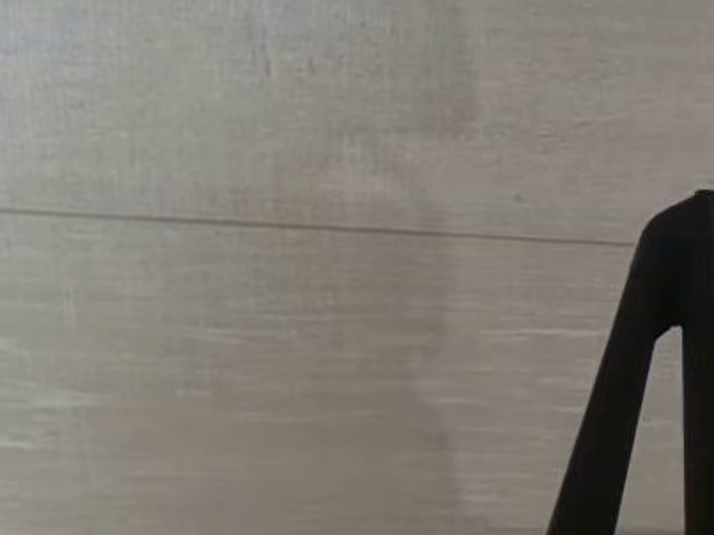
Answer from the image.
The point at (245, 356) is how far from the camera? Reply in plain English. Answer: The estimated depth of the point at (245, 356) from the camera is 52.1 centimeters.
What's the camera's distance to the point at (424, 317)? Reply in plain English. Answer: The z-distance from the camera to the point at (424, 317) is 49.6 centimeters.
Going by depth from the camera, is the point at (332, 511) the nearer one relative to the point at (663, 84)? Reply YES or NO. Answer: NO
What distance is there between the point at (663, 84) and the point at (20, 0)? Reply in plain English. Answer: The vector from the point at (663, 84) to the point at (20, 0) has a length of 25.5 centimeters.
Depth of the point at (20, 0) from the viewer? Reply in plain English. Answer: Seen from the camera, the point at (20, 0) lies at a depth of 49.5 centimeters.
